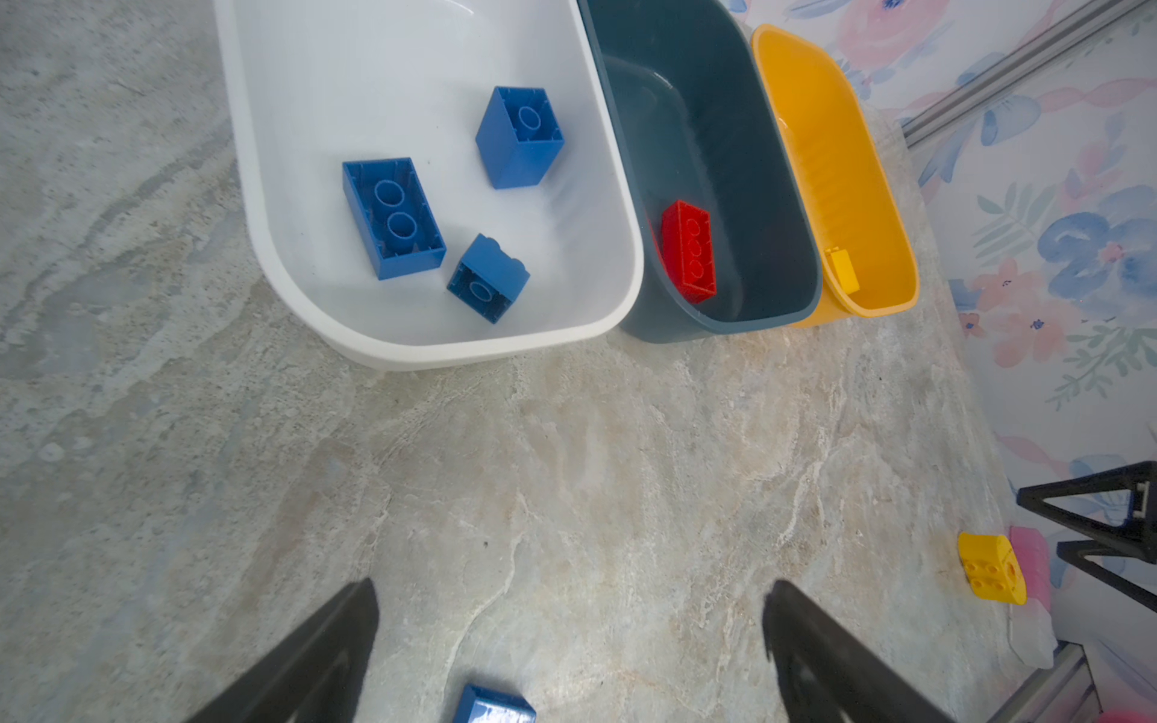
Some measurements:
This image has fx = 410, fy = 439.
To push the red lego at (x=689, y=254) toward the yellow lego at (x=994, y=573), which side of the red lego at (x=689, y=254) does my hand go on, right or left, from the camera's view?
1: left 2: right
Answer: 1
Suppose the image is mirrored top-to-bottom; is the red lego at (x=689, y=254) then positioned lower in it than the blue lego at (x=520, y=137)?
1: no 2: yes
Answer: 1
Which side of the photo, bottom or top, should a crop start from so that the blue lego at (x=520, y=137) disappears before the blue brick at (x=488, y=282)?
1: bottom 2: top
Answer: 2
With x set to the blue brick at (x=488, y=282)'s center column, would img[:, :x] contain the yellow lego at (x=994, y=573)'s center?
1: yes 2: no
Answer: 2
To drag a selection box from the center of the yellow lego at (x=994, y=573) to the center of the red lego at (x=689, y=254) in top-origin pixel coordinates, would the y displacement be positive or negative?
1: positive 2: negative
Answer: 2
A pointer held at the red lego at (x=689, y=254) should indicate the blue brick at (x=488, y=282). Which way in the image does it aim horizontally, left or right?
1: left 2: right
Answer: 1
